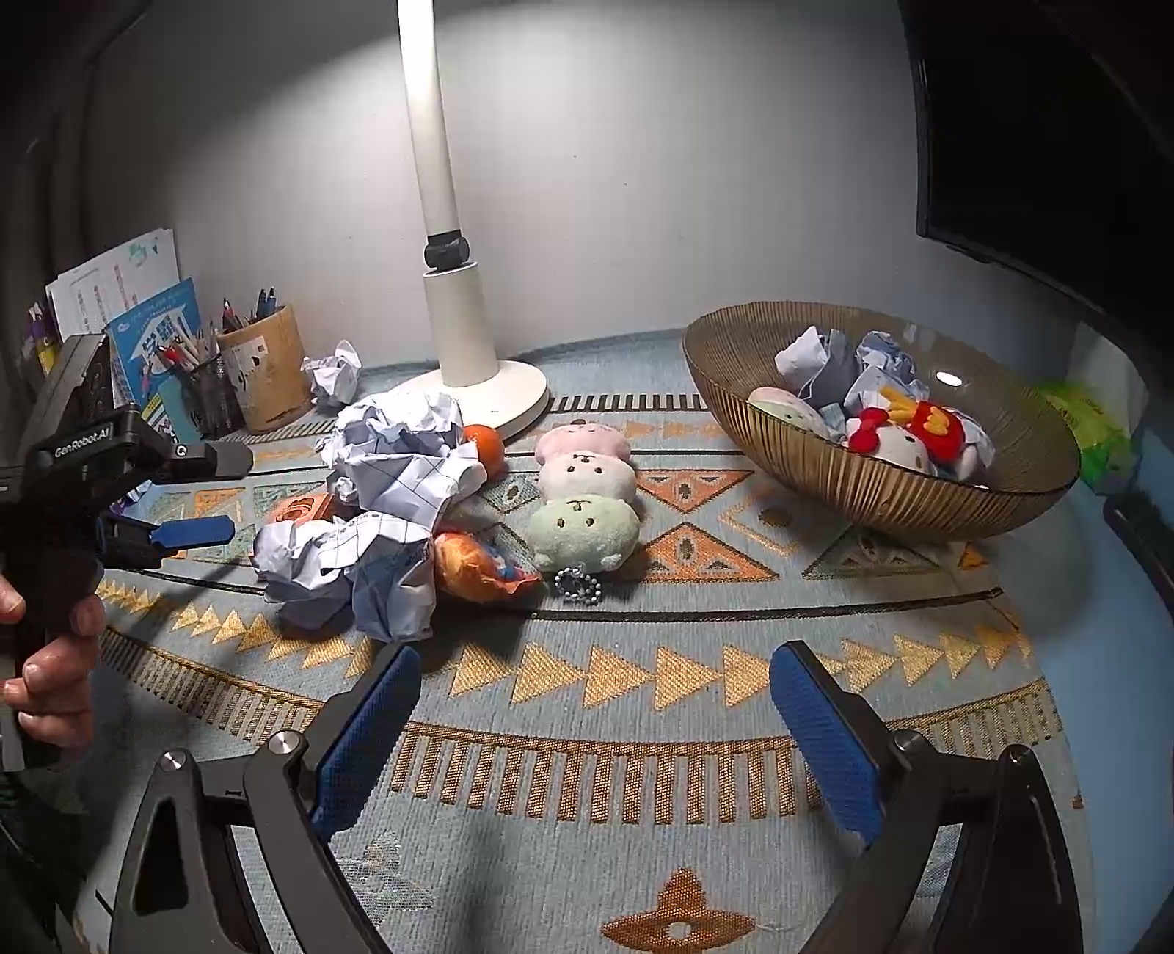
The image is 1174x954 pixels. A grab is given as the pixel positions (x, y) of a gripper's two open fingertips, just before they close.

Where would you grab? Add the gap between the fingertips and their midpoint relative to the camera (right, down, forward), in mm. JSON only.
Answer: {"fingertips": [[528, 511], [651, 498]], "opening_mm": 65, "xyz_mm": [-2, -9, 238]}

